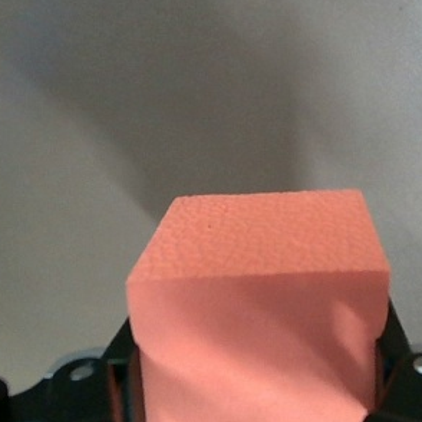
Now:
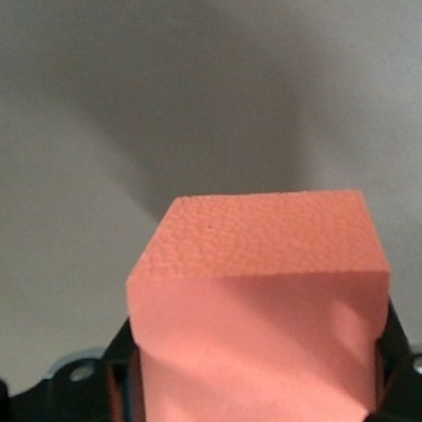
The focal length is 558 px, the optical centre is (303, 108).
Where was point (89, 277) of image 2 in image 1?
[95, 316]
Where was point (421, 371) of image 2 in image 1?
on the gripper
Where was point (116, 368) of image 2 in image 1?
on the gripper
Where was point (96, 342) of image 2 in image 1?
hidden
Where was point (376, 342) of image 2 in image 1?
on the gripper
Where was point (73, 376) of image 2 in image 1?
on the gripper
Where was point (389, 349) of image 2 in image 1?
on the gripper
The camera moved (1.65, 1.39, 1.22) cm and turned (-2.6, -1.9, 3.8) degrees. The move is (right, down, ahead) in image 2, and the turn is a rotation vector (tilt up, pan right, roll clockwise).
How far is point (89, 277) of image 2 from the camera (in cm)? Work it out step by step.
Same point in image 1: (95, 316)
Lens distortion: small
Without the rotation = (95, 316) rotated by (2.6, 1.9, -3.8) degrees = (132, 298)
Shift in x = 132 - 89 = 43 px
Pixels from centre = 132 - 303 = -171 px
Depth = (focal length × move right - pixels from centre × move ahead) / shift = (558 × 1.65 - (-171) × 1.22) / 43 = (920.7 - (-208.62)) / 43 = 1129.32 / 43 = 26.3 cm
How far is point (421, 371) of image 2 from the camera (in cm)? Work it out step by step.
Same point in image 1: it moves with the camera, so can't triangulate
Estimated depth ≈ 11.2 cm
